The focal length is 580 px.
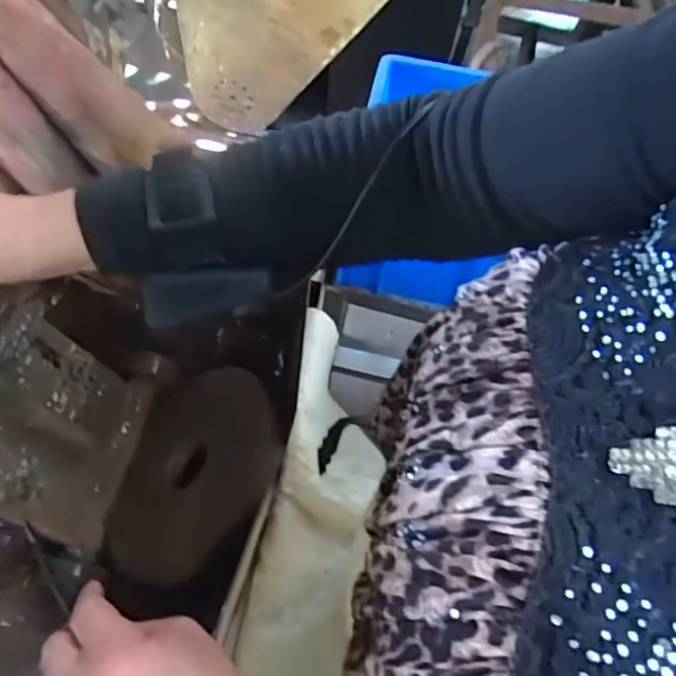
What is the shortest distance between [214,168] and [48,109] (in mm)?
247

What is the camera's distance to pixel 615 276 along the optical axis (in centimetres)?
22.7

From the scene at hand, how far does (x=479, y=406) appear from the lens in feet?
0.772

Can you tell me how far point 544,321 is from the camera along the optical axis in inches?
9.15

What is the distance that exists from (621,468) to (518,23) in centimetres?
196.7

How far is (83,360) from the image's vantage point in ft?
1.668

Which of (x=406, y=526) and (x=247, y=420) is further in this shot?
(x=247, y=420)

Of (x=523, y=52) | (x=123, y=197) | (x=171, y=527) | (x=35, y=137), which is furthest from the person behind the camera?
(x=523, y=52)

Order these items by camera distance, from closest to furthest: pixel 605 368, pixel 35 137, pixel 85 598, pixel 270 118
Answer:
pixel 605 368, pixel 85 598, pixel 35 137, pixel 270 118

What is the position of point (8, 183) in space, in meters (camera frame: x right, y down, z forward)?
(-0.247, -0.116, 0.409)

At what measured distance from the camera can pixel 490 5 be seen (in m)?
1.377

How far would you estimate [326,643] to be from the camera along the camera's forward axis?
0.496m

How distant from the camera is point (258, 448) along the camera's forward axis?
496mm

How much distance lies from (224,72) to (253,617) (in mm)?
1297

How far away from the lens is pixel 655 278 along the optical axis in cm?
21.0

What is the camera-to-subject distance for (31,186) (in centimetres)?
42.9

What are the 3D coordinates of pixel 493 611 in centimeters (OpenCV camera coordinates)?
(4.7, 8.4, 19.0)

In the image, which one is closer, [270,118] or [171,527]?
[171,527]

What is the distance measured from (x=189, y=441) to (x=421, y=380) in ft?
1.150

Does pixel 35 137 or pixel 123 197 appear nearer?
pixel 123 197

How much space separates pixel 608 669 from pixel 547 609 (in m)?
0.020

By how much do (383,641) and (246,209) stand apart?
0.679 feet

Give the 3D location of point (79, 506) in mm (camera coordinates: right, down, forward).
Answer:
(-221, 142, 493)
